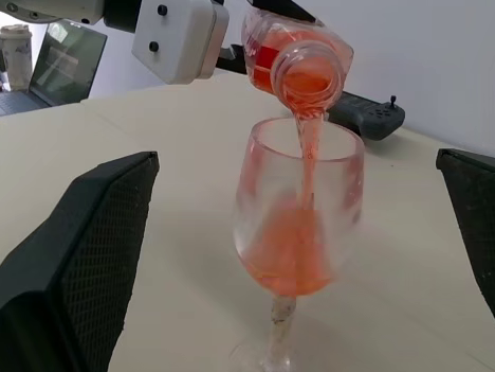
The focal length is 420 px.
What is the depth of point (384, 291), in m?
0.35
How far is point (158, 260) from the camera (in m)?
0.36
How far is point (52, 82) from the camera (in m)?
1.08
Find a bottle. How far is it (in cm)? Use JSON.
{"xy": [298, 62], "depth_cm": 23.1}
